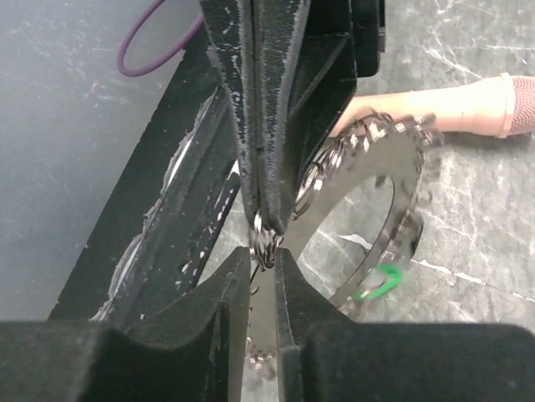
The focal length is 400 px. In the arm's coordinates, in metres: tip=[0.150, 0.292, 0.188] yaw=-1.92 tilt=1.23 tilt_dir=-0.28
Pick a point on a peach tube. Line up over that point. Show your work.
Peach tube: pixel (448, 101)
Where the gripper would land: (314, 310)
Gap right in the image ≈ 0.115 m
Gap up in the image ≈ 0.152 m
Image right, in the arm's axes = (cos(yaw), sin(yaw)) = (cos(-1.92), sin(-1.92)) = (-0.342, -0.940)
Image up, in the arm's axes = (-sin(yaw), cos(yaw)) = (0.940, -0.342)
Move = gap right * image right + gap up * image up = 0.115 * (-0.342, -0.940) + 0.152 * (0.940, -0.342) = (0.104, -0.160) m
New position = tip + move = (0.150, 0.292) + (0.104, -0.160) = (0.254, 0.132) m
Distance to move = sqrt(0.104^2 + (-0.160)^2) = 0.191 m
Lined up already (within 0.02 m)? 0.191 >= 0.02, so no
